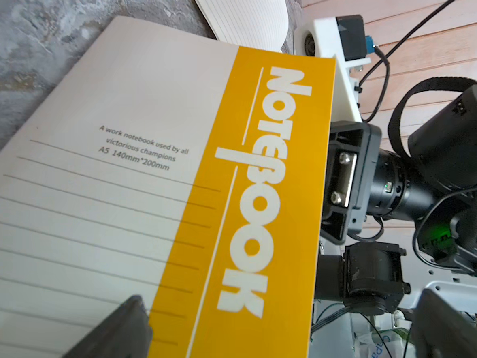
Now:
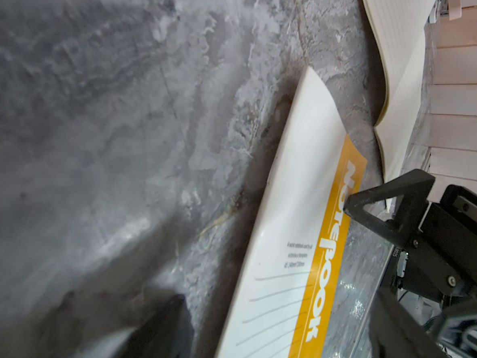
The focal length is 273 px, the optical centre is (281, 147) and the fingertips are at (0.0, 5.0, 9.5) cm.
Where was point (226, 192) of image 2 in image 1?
[7, 63]
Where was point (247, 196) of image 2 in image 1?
[41, 82]
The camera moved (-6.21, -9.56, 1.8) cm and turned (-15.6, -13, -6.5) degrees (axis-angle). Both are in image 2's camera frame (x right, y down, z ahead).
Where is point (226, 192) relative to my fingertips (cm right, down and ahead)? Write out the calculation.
In image 1: (7, 63)
Lens distortion: small
Without the rotation = (7, 63) rotated by (15.6, 13, 6.5) degrees = (98, -31)
Parallax in y = -31 - 192 = -223 px
Pixels from centre = -31 - 147 = -178 px
Depth = (focal length * move down - pixels from centre * move ahead) / parallax = (273 * (-9.56) - (-178) * 1.8) / (-223) = (-2609.88 - (-320.4)) / (-223) = -2289.48 / (-223) = 10.3 cm
Right of the camera = (x - centre x) * depth / focal length = (226 - 281) * 10.3 / 273 = -2.1 cm
Down from the camera = (y - centre y) * depth / focal length = (192 - 147) * 10.3 / 273 = 1.7 cm
From the fingertips = (right, down, depth) - fingertips = (-2.1, 1.7, 10.3) - (0.0, 5.0, 9.5) = (-2.1, -3.3, 0.8) cm
If I closed now, would that point be between the fingertips? no
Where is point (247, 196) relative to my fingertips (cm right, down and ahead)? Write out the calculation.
In image 1: (41, 82)
Lens distortion: small
Without the rotation = (41, 82) rotated by (15.6, 13, 6.5) degrees = (127, -10)
Parallax in y = -10 - 196 = -206 px
Pixels from centre = -10 - 147 = -157 px
Depth = (focal length * move down - pixels from centre * move ahead) / parallax = (273 * (-9.56) - (-157) * 1.8) / (-206) = (-2609.88 - (-282.6)) / (-206) = -2327.28 / (-206) = 11.3 cm
Right of the camera = (x - centre x) * depth / focal length = (247 - 281) * 11.3 / 273 = -1.4 cm
Down from the camera = (y - centre y) * depth / focal length = (196 - 147) * 11.3 / 273 = 2.0 cm
From the fingertips = (right, down, depth) - fingertips = (-1.4, 2.0, 11.3) - (0.0, 5.0, 9.5) = (-1.4, -3.0, 1.8) cm
If I closed now, would that point be between the fingertips? no
